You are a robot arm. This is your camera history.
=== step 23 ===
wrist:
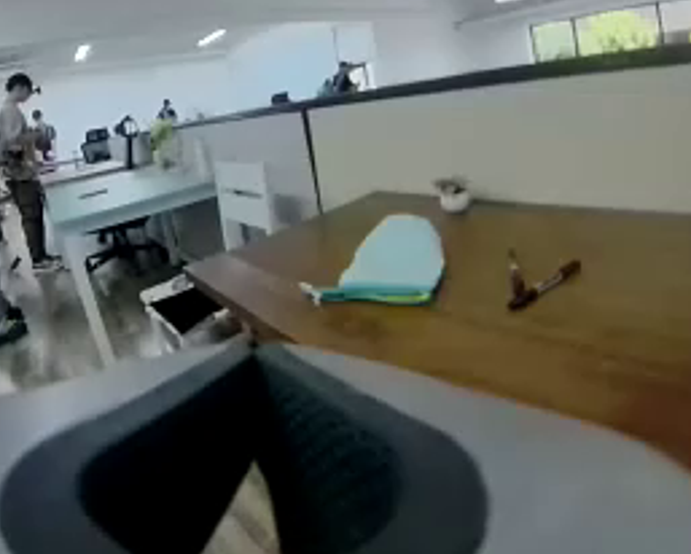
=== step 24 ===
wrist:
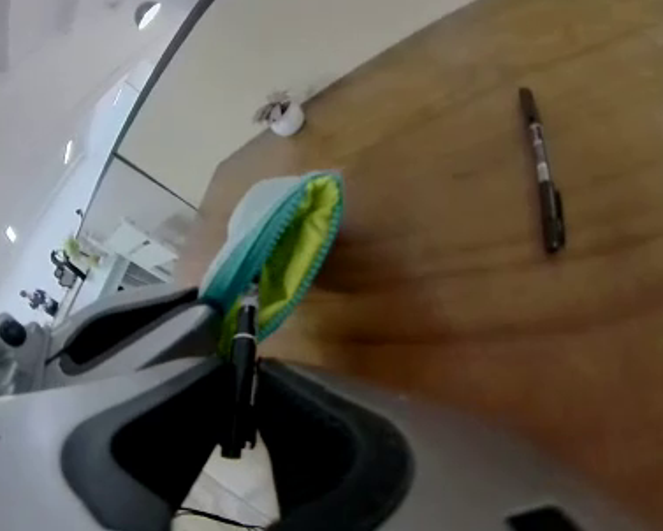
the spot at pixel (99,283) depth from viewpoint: 40.6 inches
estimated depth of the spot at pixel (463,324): 6.9 inches
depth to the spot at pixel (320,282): 10.2 inches
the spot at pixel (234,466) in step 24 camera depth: 8.1 inches
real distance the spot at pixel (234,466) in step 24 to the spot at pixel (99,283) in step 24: 54.1 inches
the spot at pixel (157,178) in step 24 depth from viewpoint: 27.5 inches
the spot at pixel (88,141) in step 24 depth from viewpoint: 118.9 inches
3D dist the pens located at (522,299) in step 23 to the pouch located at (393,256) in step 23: 8.0 inches
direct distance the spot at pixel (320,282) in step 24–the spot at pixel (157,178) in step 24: 29.9 inches
